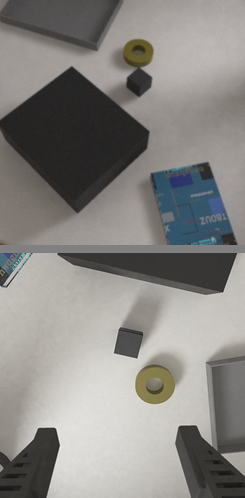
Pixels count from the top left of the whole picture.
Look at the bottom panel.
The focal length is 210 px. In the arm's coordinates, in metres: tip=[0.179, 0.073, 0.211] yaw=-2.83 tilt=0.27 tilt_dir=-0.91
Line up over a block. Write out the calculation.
Block: pixel (128, 342)
Where the gripper would land: (130, 348)
Offset right in the image ≈ -0.002 m
Offset up in the image ≈ 0.010 m
Image right, in the arm's axes = (cos(yaw), sin(yaw)) = (cos(-2.83), sin(-2.83)) = (-0.952, -0.307)
Image up, in the arm's axes = (-sin(yaw), cos(yaw)) = (0.307, -0.952)
Move = offset right * image right + offset up * image up = -0.002 * (-0.952, -0.307) + 0.010 * (0.307, -0.952) = (0.005, -0.009) m
Goal = tip + move = (0.179, 0.073) + (0.005, -0.009) = (0.184, 0.064) m
Length of the move = sqrt(0.005^2 + (-0.009)^2) = 0.010 m
Lined up to begin with (within 0.02 m)? 0.010 < 0.02, so yes
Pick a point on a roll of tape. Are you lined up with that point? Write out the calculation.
Roll of tape: pixel (159, 393)
Where the gripper would land: (130, 348)
Offset right in the image ≈ 0.052 m
Offset up in the image ≈ -0.085 m
Image right, in the arm's axes = (cos(yaw), sin(yaw)) = (cos(-2.83), sin(-2.83)) = (-0.952, -0.307)
Image up, in the arm's axes = (-sin(yaw), cos(yaw)) = (0.307, -0.952)
Move = offset right * image right + offset up * image up = 0.052 * (-0.952, -0.307) + (-0.085) * (0.307, -0.952) = (-0.076, 0.065) m
Goal = tip + move = (0.179, 0.073) + (-0.076, 0.065) = (0.103, 0.138) m
Length of the move = sqrt((-0.076)^2 + 0.065^2) = 0.100 m
Lined up (within 0.02 m)? 0.100 >= 0.02, so no
